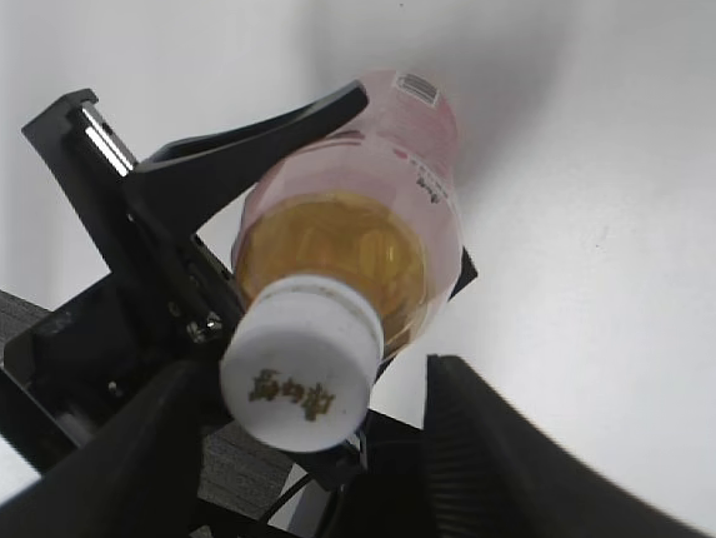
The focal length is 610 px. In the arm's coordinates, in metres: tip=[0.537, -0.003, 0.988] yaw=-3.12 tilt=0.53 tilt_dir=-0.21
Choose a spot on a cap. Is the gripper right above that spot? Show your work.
Cap: at (295, 365)
Spot straight below the gripper: (313, 400)
Offset right in the image ≈ 0.003 m
Offset up in the image ≈ 0.014 m
Image right, in the arm's axes = (cos(yaw), sin(yaw)) = (cos(-3.12), sin(-3.12)) = (-1.000, -0.022)
Image up, in the arm's axes = (-sin(yaw), cos(yaw)) = (0.022, -1.000)
Move = offset right × image right + offset up × image up = 0.003 × (-1.000, -0.022) + 0.014 × (0.022, -1.000) = (-0.003, -0.014) m
Goal = tip + move = (0.537, -0.003) + (-0.003, -0.014) = (0.534, -0.017) m
Distance to move = √((-0.003)² + (-0.014)²) = 0.014 m
Lined up (within 0.02 m)? 0.014 < 0.02, so yes
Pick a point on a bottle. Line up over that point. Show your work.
Bottle: at (355, 233)
Spot straight below the gripper: (313, 400)
Offset right in the image ≈ -0.001 m
Offset up in the image ≈ 0.030 m
Image right, in the arm's axes = (cos(yaw), sin(yaw)) = (cos(-3.12), sin(-3.12)) = (-1.000, -0.022)
Image up, in the arm's axes = (-sin(yaw), cos(yaw)) = (0.022, -1.000)
Move = offset right × image right + offset up × image up = -0.001 × (-1.000, -0.022) + 0.030 × (0.022, -1.000) = (0.002, -0.030) m
Goal = tip + move = (0.537, -0.003) + (0.002, -0.030) = (0.539, -0.033) m
Distance to move = √(0.002² + (-0.030)²) = 0.030 m
Already lined up (within 0.02 m)? 0.030 ≥ 0.02, so no
